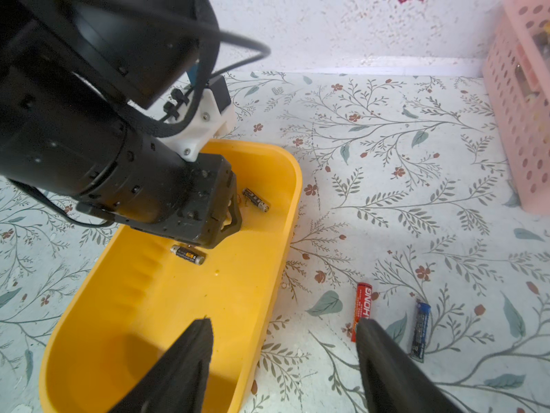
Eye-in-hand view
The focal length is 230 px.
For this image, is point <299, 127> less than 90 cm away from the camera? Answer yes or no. yes
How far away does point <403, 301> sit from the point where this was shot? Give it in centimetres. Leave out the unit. 20.9
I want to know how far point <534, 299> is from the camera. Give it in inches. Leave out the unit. 7.4
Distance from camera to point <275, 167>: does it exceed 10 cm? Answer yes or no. yes
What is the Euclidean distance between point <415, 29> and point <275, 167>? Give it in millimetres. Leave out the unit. 315
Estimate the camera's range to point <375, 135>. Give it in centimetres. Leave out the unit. 31.2
